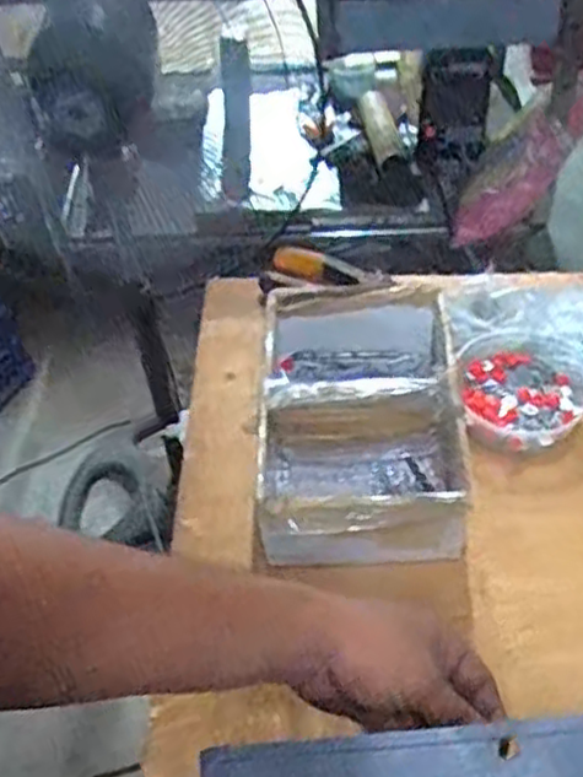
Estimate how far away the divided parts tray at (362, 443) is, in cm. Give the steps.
Opposite edges: (358, 285), (358, 565)
Physical size ≈ 21.7 cm
Size in pixels = 565 - 285 = 280 px
Focal length ≈ 860 px
Depth = focal length * physical size / size in pixels = 860 * 21.7 / 280 = 66.7 cm
